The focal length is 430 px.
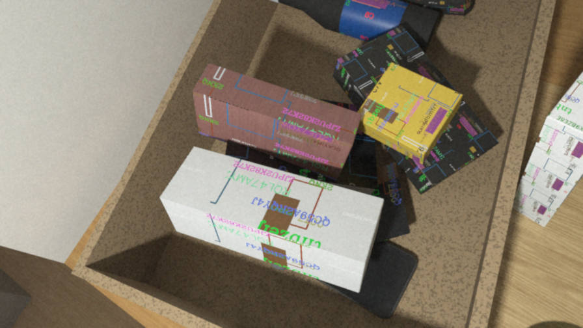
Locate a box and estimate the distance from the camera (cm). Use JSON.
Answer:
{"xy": [408, 112], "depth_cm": 43.1}

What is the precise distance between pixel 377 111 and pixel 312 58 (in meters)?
0.226

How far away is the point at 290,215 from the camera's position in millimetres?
391

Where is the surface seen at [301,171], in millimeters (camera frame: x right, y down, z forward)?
(11, 8, 474)

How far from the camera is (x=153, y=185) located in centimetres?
53.1

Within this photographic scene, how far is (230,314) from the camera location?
0.511 metres

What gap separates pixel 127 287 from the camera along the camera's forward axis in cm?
43.3

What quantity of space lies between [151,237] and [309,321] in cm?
22.5

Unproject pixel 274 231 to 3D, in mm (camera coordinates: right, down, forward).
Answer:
(-15, 60, 381)

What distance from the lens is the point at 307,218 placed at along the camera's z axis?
1.274ft

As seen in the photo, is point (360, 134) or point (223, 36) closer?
point (360, 134)

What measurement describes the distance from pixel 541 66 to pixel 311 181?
23.8 cm

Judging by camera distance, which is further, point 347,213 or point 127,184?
point 127,184

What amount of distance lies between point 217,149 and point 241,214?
0.242 metres

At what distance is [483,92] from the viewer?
52.9 cm

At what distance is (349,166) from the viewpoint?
0.491 metres

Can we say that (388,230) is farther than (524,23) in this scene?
No

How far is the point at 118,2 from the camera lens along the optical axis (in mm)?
590
